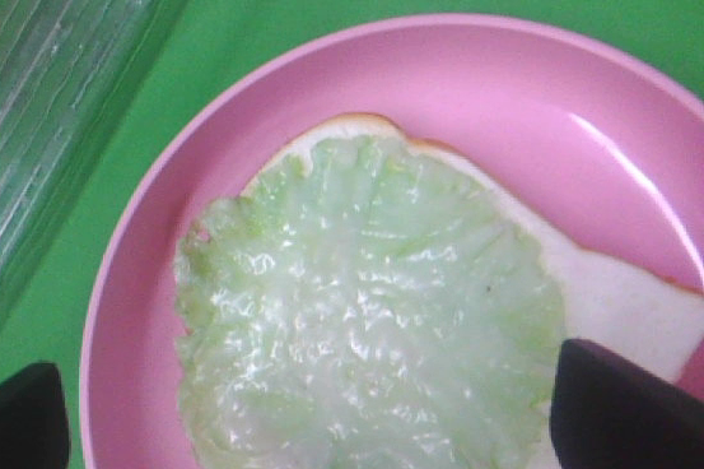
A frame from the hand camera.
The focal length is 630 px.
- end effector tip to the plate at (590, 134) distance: 134 mm.
